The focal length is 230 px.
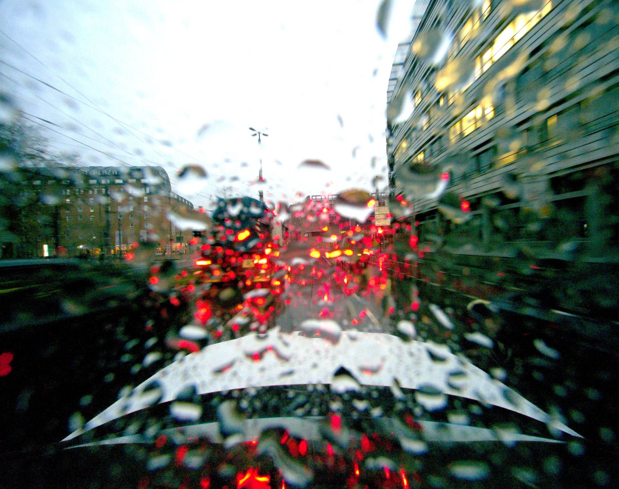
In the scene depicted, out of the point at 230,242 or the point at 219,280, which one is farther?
the point at 230,242

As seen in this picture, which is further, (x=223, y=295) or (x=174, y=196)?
(x=174, y=196)

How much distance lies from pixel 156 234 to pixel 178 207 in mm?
69661

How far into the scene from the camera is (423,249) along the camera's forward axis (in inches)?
1005

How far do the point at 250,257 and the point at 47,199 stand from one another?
1382 inches

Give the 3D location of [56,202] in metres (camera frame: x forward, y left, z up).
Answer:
(30.51, 33.96, 5.25)

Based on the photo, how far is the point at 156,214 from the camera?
73528 millimetres

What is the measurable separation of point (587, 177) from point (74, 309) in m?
17.1

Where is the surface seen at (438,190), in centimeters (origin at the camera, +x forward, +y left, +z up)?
(2143, -1153, 480)

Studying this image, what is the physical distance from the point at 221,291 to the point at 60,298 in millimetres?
6267

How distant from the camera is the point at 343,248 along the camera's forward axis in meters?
14.6

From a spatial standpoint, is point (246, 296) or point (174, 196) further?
point (174, 196)

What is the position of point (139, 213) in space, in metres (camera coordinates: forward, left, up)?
(73.06, 54.96, 9.33)

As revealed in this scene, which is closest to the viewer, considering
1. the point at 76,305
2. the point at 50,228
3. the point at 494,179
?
the point at 76,305

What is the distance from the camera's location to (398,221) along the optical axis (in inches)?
1366

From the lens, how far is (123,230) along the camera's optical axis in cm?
7275

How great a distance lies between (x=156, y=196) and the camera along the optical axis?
7363 centimetres

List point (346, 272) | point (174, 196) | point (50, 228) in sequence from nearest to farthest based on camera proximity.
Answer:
point (346, 272) < point (174, 196) < point (50, 228)

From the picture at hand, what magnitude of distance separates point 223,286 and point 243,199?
3.31 metres

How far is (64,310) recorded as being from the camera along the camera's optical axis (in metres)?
2.05

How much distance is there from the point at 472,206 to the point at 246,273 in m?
11.4

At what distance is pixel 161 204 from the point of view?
2904 inches

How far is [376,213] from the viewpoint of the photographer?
35.3 meters
